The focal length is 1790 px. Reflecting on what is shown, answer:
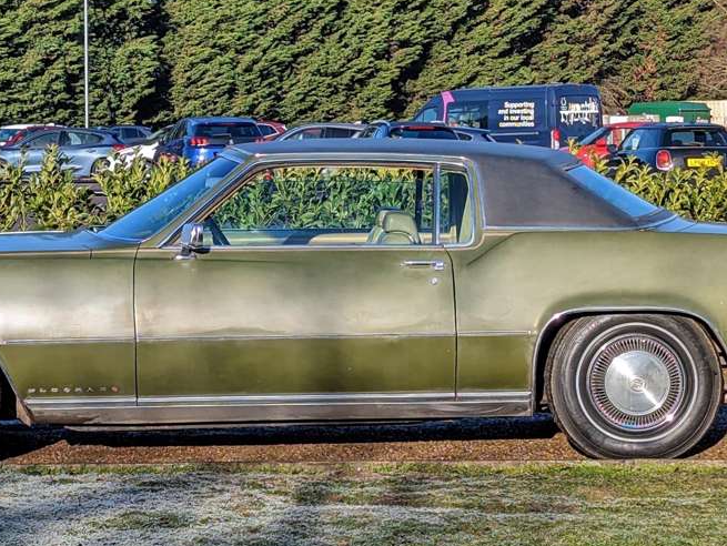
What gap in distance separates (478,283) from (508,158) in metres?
0.71

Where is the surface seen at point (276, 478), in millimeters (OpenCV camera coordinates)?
(-376, 894, 7767)

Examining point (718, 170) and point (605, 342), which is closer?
point (605, 342)

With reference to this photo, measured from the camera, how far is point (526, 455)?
342 inches

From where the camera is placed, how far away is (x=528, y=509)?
282 inches

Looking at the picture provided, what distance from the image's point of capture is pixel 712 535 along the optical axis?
22.1 feet

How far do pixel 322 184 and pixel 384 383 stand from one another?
1045 millimetres

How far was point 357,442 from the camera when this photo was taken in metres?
9.08

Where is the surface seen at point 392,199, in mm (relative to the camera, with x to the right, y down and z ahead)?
(137, -351, 8520)

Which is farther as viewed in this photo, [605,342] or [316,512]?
[605,342]

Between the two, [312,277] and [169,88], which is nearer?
[312,277]

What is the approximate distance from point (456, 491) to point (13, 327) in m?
2.19

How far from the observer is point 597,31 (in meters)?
75.8

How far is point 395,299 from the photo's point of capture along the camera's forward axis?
8.26 meters

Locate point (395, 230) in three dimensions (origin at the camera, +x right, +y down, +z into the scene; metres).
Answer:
(0.15, -0.20, 8.42)

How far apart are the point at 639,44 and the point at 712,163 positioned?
60.0 metres

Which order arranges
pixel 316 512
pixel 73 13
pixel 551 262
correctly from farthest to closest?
pixel 73 13, pixel 551 262, pixel 316 512

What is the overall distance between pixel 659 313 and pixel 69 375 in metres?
2.75

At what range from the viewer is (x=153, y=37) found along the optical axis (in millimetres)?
60804

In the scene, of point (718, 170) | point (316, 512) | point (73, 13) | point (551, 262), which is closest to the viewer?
point (316, 512)

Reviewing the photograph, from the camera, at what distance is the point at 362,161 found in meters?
8.58

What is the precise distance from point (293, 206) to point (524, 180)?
1112 mm

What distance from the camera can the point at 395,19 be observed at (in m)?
66.3
